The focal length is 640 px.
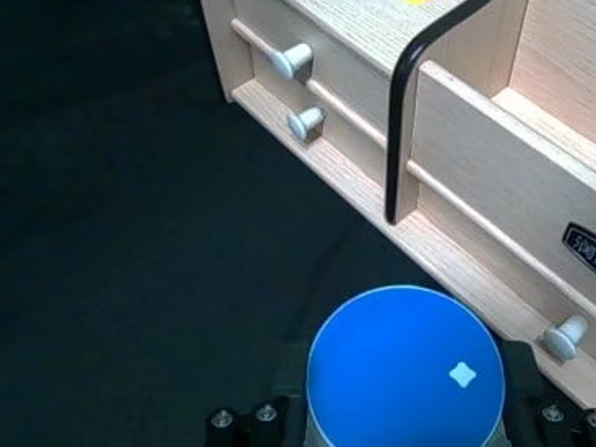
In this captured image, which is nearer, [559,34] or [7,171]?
[559,34]

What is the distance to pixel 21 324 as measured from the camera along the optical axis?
256 mm

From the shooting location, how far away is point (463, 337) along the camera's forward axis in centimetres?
17.7

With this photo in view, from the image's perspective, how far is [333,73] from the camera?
0.236 m

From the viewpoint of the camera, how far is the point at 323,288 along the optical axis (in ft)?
0.825

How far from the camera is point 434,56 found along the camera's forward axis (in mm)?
194

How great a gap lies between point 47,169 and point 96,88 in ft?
0.171

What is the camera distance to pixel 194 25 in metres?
0.349

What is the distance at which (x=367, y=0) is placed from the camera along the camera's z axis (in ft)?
0.729

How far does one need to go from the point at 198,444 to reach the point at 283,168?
118mm

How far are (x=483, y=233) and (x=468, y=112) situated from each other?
0.056 m

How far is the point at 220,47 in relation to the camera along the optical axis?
0.934 ft

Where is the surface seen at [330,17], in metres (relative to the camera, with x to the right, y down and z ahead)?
(0.011, -0.072, 0.218)

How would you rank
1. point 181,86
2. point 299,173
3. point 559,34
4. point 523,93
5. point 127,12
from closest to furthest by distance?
point 559,34, point 523,93, point 299,173, point 181,86, point 127,12

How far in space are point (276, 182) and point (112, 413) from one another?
10.9 centimetres

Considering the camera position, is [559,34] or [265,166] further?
[265,166]

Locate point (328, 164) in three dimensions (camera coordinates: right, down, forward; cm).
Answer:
(1.4, -2.6, 27.9)

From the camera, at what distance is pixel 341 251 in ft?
0.852

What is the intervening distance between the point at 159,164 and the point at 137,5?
0.121 meters

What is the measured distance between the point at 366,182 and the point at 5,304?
5.80 inches

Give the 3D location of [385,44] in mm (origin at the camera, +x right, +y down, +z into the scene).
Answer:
(29, -60, 208)

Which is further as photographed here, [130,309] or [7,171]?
[7,171]

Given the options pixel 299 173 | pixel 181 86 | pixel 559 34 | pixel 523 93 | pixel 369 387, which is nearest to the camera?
pixel 369 387
